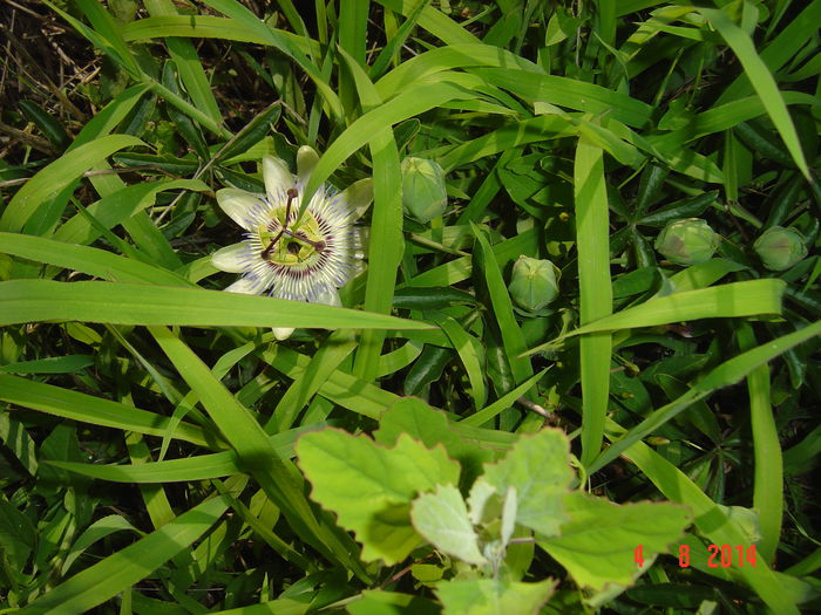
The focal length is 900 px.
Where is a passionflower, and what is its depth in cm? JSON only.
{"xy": [291, 240], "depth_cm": 46.5}
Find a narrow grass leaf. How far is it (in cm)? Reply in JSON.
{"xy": [592, 291], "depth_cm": 41.6}
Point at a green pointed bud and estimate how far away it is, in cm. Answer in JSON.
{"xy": [423, 189], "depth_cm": 41.6}
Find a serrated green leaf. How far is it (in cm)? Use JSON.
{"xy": [373, 486], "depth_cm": 30.6}
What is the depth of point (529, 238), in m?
0.471
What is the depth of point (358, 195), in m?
0.450
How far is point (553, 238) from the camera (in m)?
0.469
